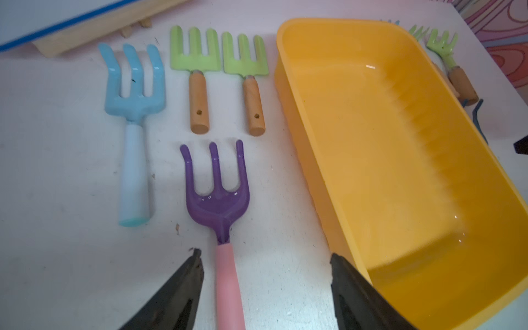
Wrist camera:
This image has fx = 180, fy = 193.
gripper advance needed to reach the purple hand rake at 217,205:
100 mm.
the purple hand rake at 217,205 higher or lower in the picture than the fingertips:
Higher.
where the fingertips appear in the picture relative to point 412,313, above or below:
Above.
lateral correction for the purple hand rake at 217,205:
Left.
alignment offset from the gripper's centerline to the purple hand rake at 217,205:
Left 51 mm, down 44 mm.
